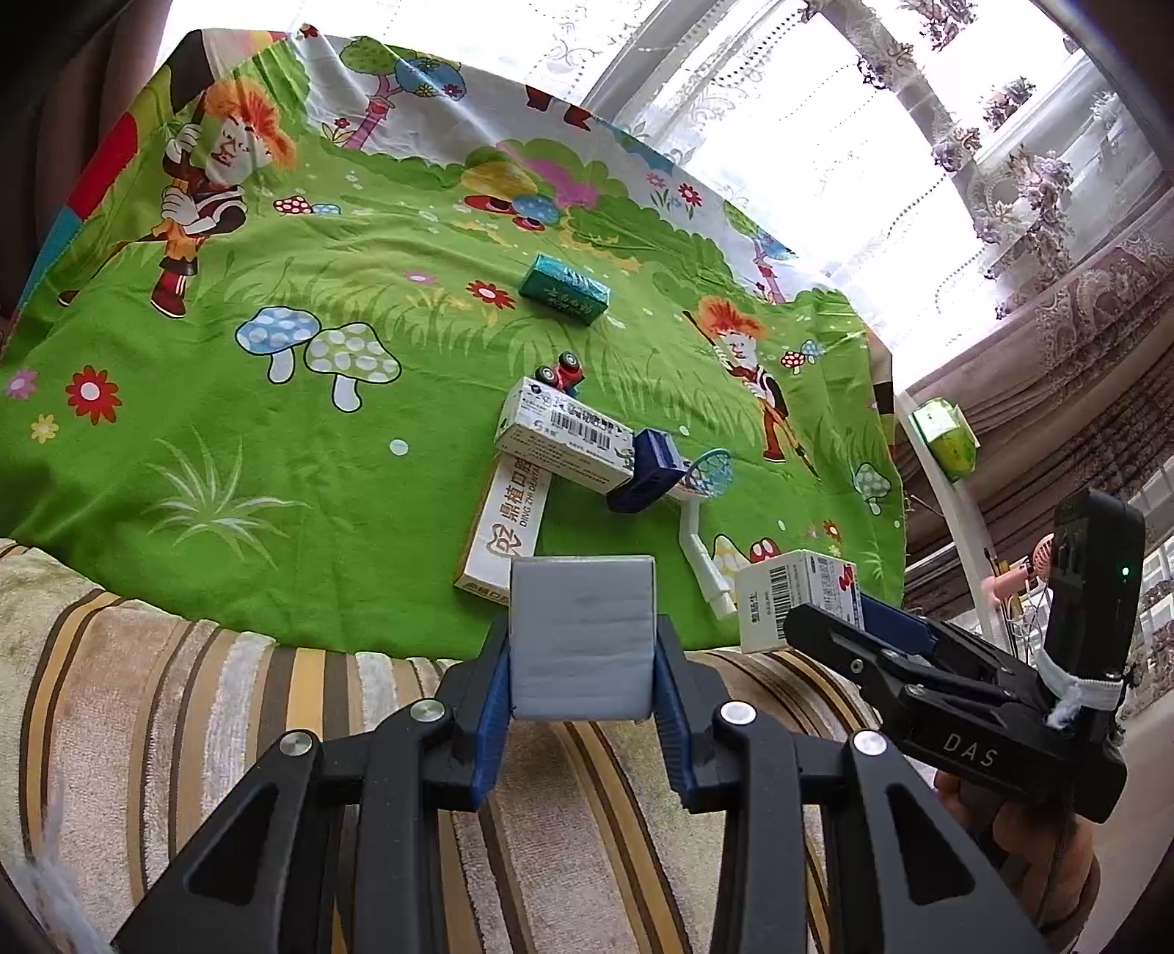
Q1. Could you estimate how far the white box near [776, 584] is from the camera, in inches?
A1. 7.3 inches.

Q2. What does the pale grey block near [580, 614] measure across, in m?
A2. 0.034 metres.

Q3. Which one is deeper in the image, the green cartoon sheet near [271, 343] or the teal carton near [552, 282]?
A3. The teal carton.

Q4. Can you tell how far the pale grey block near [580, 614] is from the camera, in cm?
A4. 10.4 centimetres.

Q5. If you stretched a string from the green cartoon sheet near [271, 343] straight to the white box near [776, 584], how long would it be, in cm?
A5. 28.4 centimetres.

